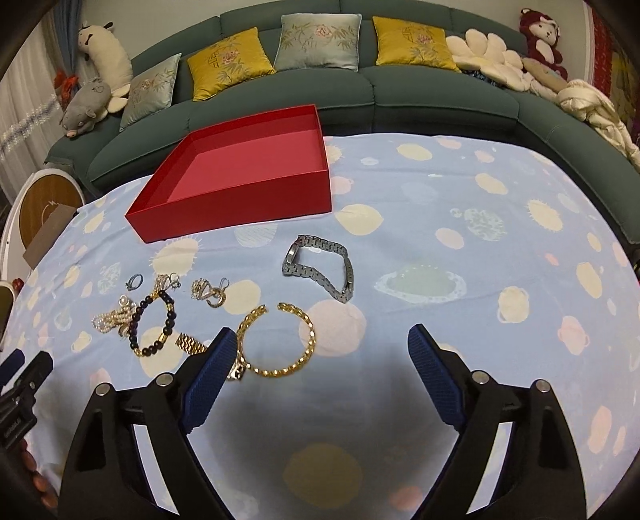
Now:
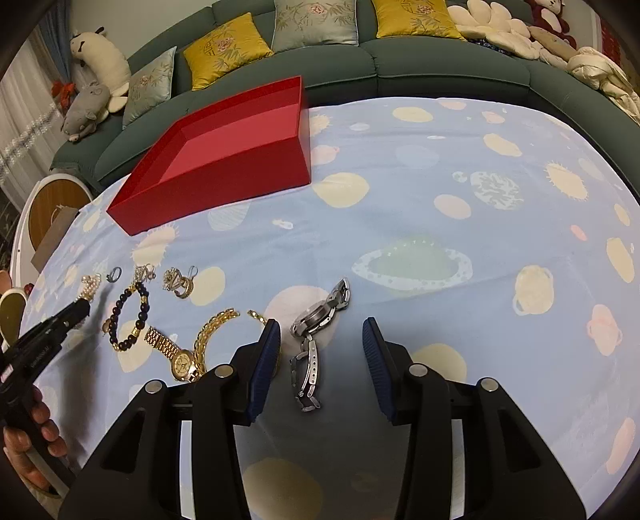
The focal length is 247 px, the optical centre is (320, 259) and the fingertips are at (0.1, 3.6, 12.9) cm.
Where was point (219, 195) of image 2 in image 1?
[243, 214]
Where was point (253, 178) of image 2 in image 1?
[278, 202]
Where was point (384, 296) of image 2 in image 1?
[400, 306]
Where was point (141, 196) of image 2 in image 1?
[164, 207]
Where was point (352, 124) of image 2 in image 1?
[362, 158]
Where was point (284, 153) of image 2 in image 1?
[310, 183]
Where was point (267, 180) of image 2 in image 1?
[291, 205]
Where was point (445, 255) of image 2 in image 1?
[446, 277]
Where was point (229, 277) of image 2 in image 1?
[263, 290]
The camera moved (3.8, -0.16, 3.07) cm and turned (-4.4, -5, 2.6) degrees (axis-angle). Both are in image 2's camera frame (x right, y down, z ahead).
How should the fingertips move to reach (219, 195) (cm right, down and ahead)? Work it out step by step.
Same point in image 1: (243, 214)
Lens distortion: too large to triangulate
Depth ~ 21.0 cm
Right of the camera ~ -9.3 cm
Down from the camera ~ -6.0 cm
Offset = (right, down, depth) - fingertips = (-9.3, -6.0, 21.0) - (0.1, 3.6, 12.9) = (-9.4, -9.6, 8.1) cm
Is that point where the fingertips would close? no
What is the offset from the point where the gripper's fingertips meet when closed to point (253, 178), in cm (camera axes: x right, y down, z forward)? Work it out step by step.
Same point in image 1: (278, 202)
Lens distortion: too large to triangulate
Depth ~ 19.9 cm
Right of the camera ~ -5.8 cm
Down from the camera ~ -7.0 cm
Offset = (right, down, depth) - fingertips = (-5.8, -7.0, 19.9) - (0.1, 3.6, 12.9) = (-5.9, -10.6, 7.0) cm
Is that point where the fingertips would close? no
